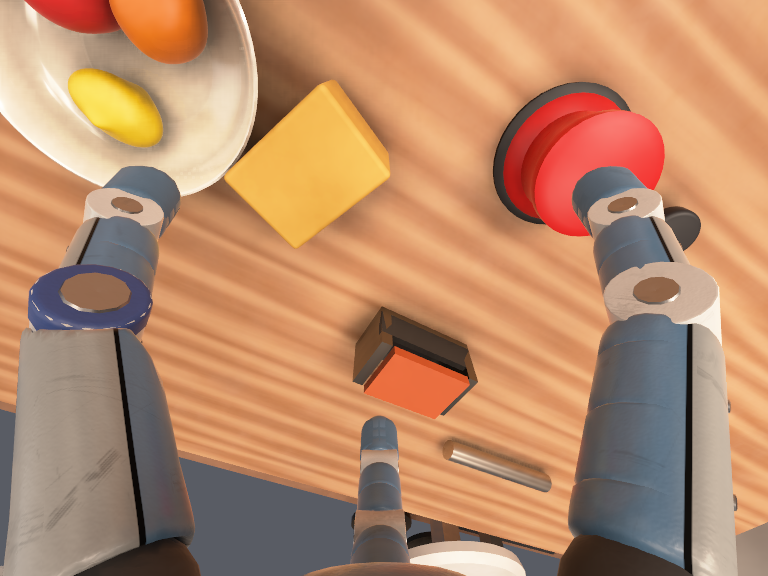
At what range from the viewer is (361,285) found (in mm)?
350

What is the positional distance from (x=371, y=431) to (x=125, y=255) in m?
0.131

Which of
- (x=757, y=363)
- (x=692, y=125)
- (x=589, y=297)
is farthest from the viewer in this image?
(x=757, y=363)

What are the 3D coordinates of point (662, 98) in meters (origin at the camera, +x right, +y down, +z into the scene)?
(0.209, -0.142, 0.263)

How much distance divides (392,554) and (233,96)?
280 millimetres

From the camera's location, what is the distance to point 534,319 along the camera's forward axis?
37.7 cm

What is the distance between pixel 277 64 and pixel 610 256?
25.9 cm

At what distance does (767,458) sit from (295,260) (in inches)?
29.33

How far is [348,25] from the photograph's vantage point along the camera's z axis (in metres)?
0.237

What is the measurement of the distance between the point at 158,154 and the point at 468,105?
9.36 inches

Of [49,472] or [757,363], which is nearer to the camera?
[49,472]

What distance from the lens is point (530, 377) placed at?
16.75 inches

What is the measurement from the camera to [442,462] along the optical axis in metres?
0.522

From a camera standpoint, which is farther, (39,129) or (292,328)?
(292,328)

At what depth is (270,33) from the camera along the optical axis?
239mm

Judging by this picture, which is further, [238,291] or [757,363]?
[757,363]

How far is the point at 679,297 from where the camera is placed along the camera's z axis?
0.064 m

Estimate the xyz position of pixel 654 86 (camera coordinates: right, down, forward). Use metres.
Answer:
(0.200, -0.149, 0.259)

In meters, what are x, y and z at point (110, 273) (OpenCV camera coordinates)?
(-0.055, -0.003, 0.070)

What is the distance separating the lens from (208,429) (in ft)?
1.552

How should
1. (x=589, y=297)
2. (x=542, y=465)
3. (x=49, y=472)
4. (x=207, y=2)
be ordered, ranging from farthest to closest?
(x=542, y=465)
(x=589, y=297)
(x=207, y=2)
(x=49, y=472)

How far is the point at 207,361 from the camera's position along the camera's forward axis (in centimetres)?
40.5

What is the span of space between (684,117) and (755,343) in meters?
0.302
